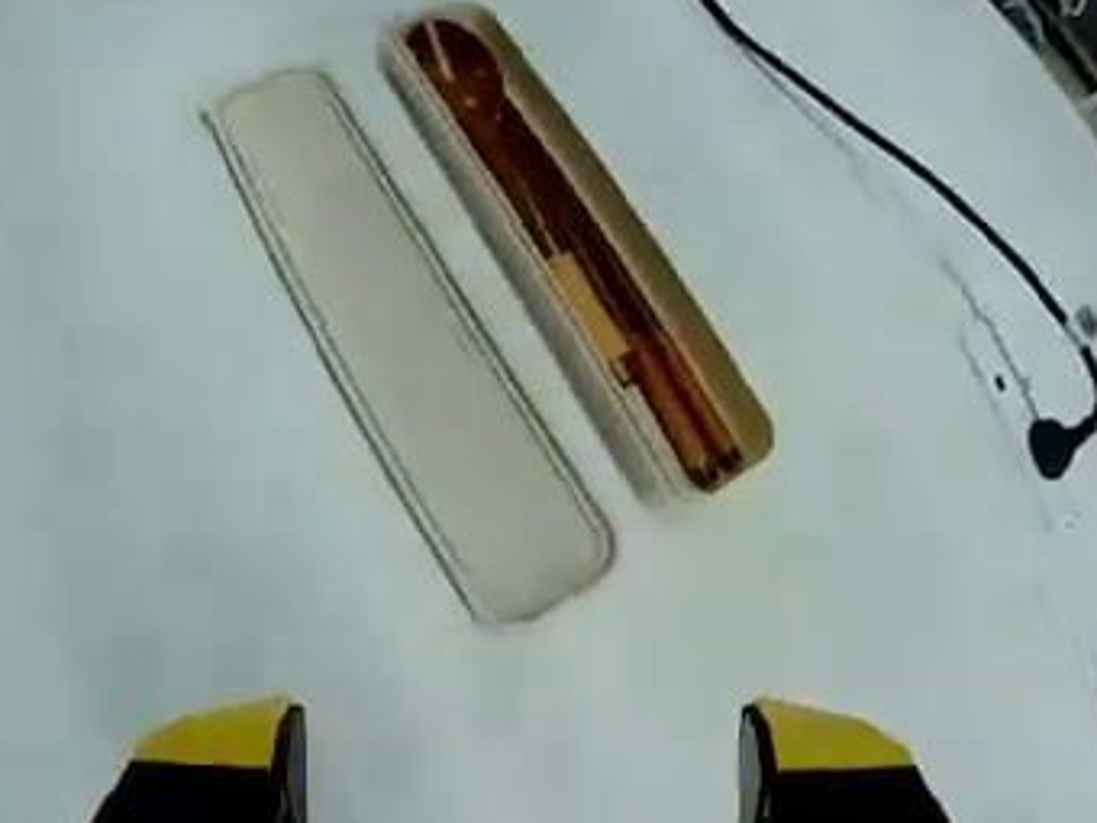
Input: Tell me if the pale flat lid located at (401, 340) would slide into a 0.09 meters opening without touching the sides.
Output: yep
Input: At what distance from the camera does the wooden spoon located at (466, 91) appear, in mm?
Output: Estimated at 263 millimeters.
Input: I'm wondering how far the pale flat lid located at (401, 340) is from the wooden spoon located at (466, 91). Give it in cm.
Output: About 11.3 centimeters.
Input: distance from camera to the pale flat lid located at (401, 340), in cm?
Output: The depth is 23.4 centimeters.
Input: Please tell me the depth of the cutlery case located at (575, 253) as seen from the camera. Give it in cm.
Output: About 25.3 centimeters.
